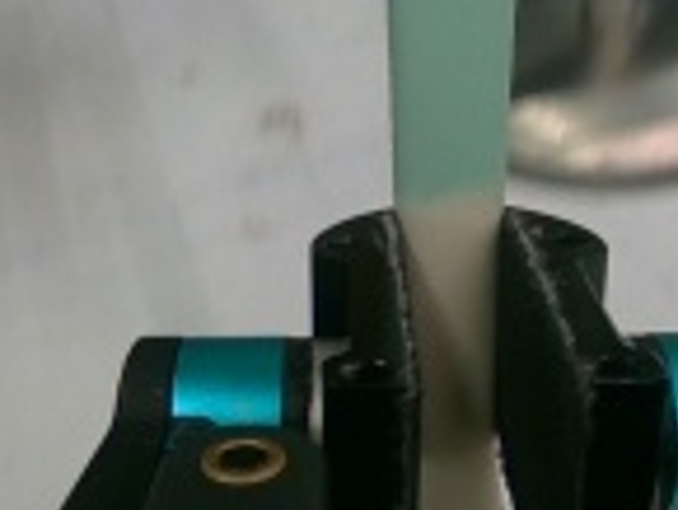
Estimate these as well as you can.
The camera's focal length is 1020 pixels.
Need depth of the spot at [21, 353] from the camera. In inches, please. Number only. 12.0
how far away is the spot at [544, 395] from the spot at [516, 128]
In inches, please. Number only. 10.6
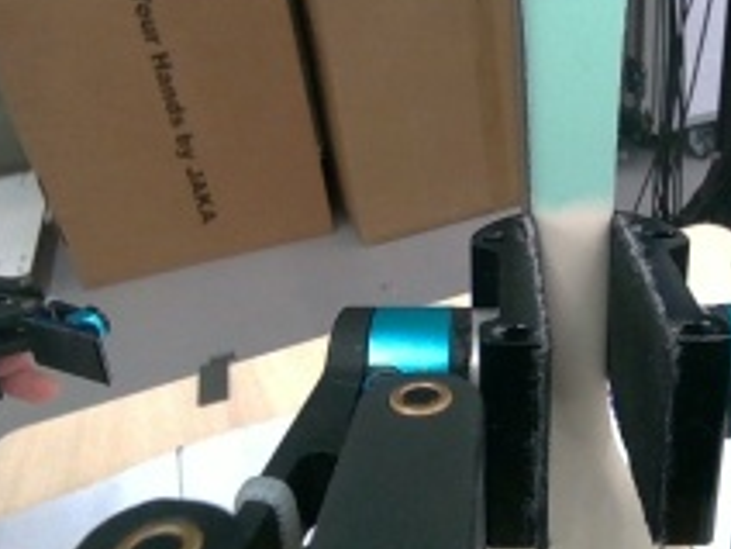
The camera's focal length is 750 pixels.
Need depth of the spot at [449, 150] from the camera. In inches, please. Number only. 74.6
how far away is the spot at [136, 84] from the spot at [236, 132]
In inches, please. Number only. 9.4
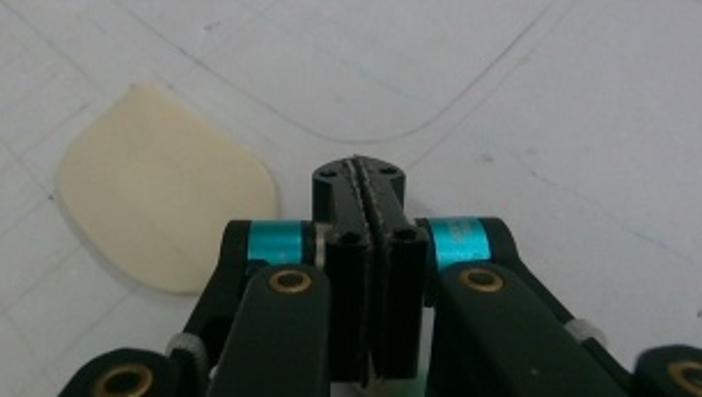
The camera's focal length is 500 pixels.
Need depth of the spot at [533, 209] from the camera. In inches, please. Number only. 4.5
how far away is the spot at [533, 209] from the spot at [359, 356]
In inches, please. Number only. 2.2
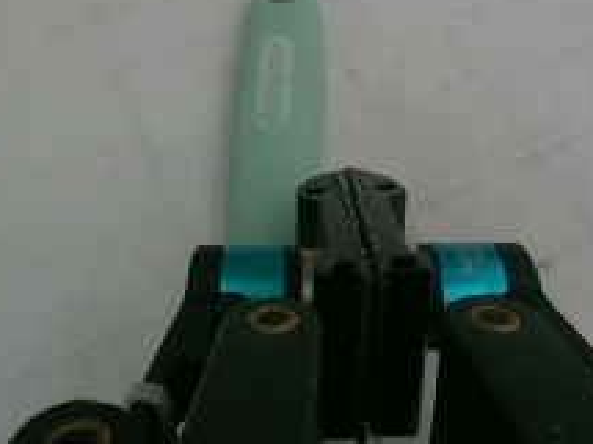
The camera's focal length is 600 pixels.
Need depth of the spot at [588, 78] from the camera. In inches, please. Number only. 5.1
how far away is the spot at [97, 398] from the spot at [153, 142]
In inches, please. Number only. 2.1
